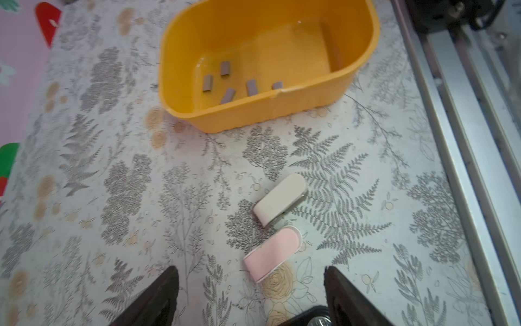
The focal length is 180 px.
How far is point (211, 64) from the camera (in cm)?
29.4
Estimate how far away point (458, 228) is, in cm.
17.3
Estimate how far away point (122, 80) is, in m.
0.349
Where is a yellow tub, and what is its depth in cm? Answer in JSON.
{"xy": [302, 43], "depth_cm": 26.3}
